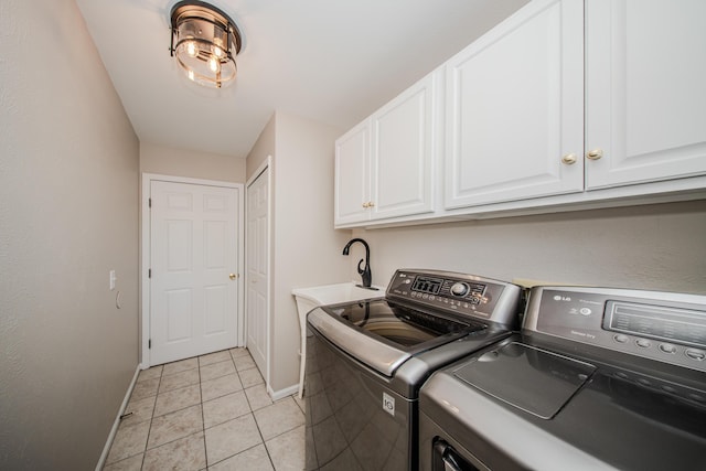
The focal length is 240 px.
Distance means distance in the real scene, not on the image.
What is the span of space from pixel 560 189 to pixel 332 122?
1896 millimetres

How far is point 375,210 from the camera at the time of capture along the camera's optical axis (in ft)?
4.95

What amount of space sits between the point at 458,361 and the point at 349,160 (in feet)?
4.75

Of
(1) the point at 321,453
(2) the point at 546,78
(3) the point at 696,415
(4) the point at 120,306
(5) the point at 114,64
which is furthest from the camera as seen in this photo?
(4) the point at 120,306

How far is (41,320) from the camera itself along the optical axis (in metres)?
0.86

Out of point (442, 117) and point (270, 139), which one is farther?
point (270, 139)

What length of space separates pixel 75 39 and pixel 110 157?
0.75 m

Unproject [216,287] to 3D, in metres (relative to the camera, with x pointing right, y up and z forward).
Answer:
(-1.64, -0.63, 2.87)

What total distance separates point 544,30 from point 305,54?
1171 millimetres

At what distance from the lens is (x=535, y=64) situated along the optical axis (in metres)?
0.82

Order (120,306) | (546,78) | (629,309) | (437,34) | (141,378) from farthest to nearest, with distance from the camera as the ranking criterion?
(141,378) → (120,306) → (437,34) → (546,78) → (629,309)

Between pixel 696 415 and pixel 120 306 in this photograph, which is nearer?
pixel 696 415

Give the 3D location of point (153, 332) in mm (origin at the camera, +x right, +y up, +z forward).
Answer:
(-2138, -1042, 2551)

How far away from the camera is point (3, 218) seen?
2.32 ft

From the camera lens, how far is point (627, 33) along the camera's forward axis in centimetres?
64

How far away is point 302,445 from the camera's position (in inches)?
61.8

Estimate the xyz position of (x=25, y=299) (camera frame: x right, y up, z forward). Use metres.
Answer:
(-1.09, -0.21, 0.79)

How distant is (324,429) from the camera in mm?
988

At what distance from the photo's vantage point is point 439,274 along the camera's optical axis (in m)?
1.22

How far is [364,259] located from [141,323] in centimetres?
244

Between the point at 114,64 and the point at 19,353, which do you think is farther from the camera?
the point at 114,64

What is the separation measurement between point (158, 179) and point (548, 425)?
343 centimetres

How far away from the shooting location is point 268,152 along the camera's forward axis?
7.11ft
